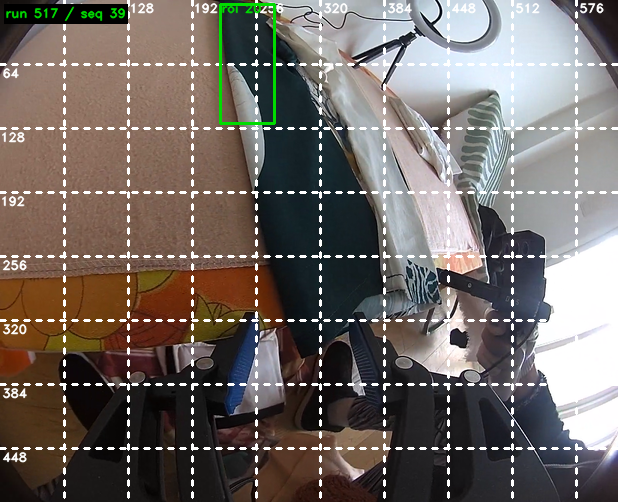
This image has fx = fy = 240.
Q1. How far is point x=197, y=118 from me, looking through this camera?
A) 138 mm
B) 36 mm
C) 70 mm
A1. A)

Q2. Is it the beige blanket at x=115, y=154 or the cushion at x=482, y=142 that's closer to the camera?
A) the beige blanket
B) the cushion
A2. A)

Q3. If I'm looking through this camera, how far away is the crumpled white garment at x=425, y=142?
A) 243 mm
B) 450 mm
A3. B)

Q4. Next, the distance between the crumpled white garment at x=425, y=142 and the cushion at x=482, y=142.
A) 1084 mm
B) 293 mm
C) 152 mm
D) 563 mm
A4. D)

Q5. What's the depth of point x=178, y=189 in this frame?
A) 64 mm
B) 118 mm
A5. B)

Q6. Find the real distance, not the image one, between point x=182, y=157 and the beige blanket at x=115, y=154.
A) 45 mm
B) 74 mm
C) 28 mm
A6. A)

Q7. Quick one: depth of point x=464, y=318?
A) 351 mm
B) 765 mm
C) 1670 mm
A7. B)

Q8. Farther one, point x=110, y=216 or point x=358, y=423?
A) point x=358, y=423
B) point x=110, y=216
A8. A)

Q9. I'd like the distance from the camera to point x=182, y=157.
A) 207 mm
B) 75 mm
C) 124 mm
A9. C)

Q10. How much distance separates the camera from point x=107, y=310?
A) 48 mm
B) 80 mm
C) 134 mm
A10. B)

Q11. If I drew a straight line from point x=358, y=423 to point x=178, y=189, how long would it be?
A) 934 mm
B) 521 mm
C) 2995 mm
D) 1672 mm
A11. B)

